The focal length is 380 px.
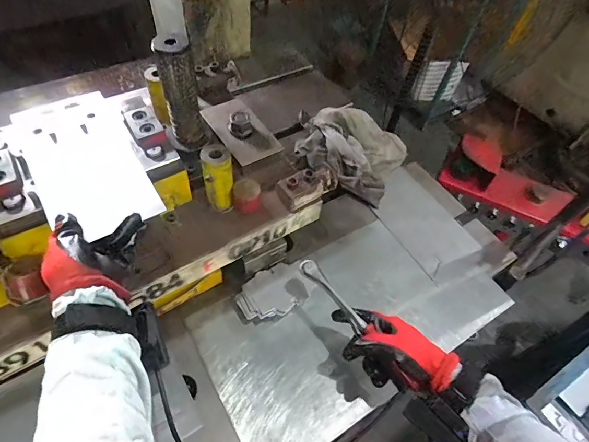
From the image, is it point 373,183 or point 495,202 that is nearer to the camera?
point 373,183

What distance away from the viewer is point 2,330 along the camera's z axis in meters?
0.446

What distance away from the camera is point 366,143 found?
2.753ft

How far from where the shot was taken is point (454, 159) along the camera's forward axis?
1181 millimetres

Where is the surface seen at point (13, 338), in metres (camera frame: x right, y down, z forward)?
(-0.328, 0.137, 0.444)

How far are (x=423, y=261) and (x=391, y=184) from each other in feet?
0.562

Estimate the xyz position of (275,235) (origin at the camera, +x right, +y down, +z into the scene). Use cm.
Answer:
(-2.9, 2.2, 59.5)

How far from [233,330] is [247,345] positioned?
0.115 feet

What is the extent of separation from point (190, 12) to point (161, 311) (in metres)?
0.697

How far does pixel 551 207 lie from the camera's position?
3.671 feet

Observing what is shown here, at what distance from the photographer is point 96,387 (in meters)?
0.291

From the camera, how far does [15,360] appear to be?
44.8 cm

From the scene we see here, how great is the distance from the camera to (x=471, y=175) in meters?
1.160

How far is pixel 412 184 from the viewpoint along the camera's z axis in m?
0.811

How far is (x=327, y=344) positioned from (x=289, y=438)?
14.1 centimetres

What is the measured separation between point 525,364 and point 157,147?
1845mm

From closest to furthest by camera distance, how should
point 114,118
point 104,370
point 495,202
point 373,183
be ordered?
point 104,370 → point 114,118 → point 373,183 → point 495,202

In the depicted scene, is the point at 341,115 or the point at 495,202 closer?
the point at 341,115

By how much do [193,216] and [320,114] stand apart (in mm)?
402

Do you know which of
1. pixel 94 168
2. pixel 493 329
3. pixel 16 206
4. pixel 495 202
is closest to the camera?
pixel 16 206

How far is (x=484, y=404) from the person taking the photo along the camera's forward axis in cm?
42.0

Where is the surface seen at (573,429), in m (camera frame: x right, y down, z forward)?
(0.881, 0.660, 1.205)

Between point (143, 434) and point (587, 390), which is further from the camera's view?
point (587, 390)
